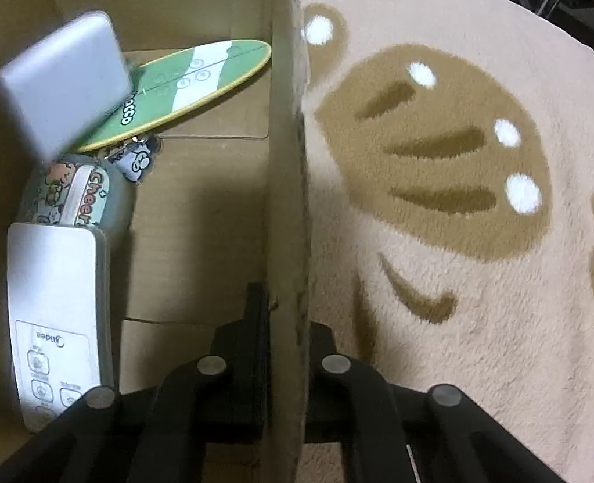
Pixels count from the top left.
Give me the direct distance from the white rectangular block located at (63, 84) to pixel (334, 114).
Estimated: 0.15 metres.
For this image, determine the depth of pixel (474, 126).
Somewhere near 0.22 metres.
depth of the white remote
0.13 metres, roughly.
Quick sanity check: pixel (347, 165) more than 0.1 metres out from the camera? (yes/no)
yes
